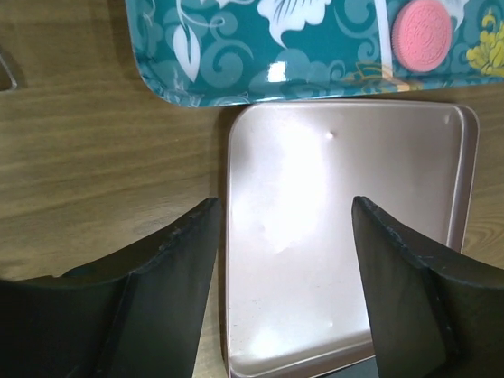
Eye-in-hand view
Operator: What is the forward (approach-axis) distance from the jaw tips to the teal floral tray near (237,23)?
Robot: 0.083 meters.
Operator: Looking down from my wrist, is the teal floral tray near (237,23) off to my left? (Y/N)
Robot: Y.
